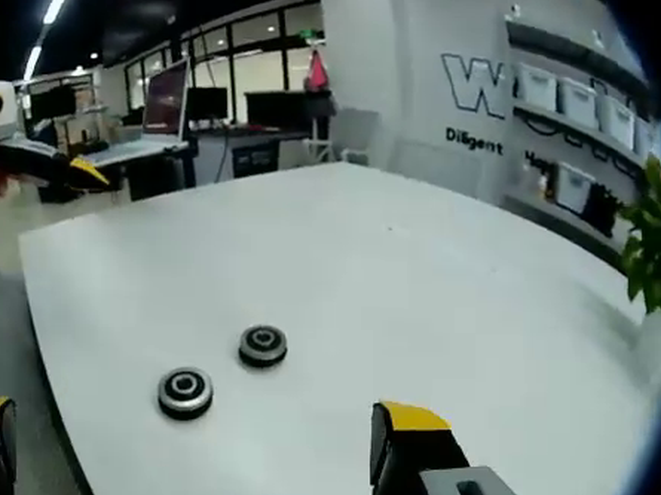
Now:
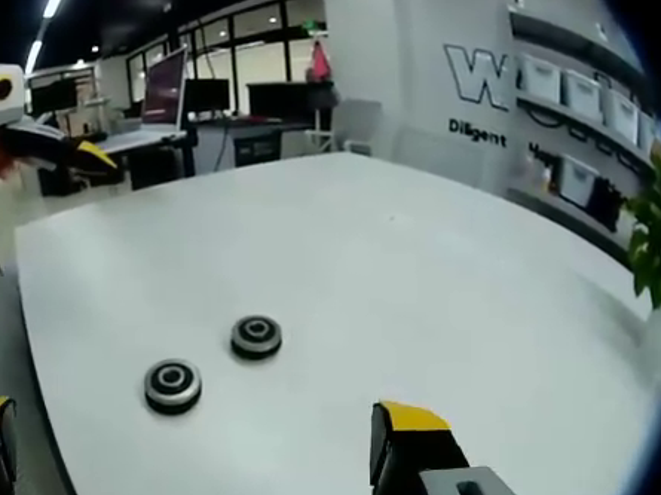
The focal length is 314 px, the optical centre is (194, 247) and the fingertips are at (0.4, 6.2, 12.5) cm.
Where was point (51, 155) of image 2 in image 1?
[43, 172]
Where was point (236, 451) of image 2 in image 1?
[248, 455]
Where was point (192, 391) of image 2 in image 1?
[204, 398]
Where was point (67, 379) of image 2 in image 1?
[81, 390]
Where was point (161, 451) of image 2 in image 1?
[175, 456]
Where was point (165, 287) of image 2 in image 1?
[171, 298]
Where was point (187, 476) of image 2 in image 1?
[202, 479]
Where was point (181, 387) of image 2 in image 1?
[194, 394]
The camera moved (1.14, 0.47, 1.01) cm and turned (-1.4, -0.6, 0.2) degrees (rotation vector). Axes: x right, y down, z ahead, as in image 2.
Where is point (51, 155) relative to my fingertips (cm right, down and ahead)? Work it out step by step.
Same point in image 1: (43, 172)
Lens distortion: too large to triangulate
Estimated depth ≈ 27.5 cm
Right of the camera ≈ -14.0 cm
Down from the camera ≈ -9.0 cm
From the fingertips = (right, down, depth) − fingertips = (-14.0, -9.0, 27.5) − (0.4, 6.2, 12.5) = (-14.4, -15.2, 15.0) cm
Would closing now pinch that exact spot? no
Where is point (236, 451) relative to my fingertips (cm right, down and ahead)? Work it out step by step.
Same point in image 1: (248, 455)
Lens distortion: too large to triangulate
Estimated depth ≈ 17.3 cm
Right of the camera ≈ 2.8 cm
Down from the camera ≈ 13.3 cm
From the fingertips = (right, down, depth) − fingertips = (2.8, 13.3, 17.3) − (0.4, 6.2, 12.5) = (2.4, 7.1, 4.8) cm
Would closing now pinch that exact spot? no
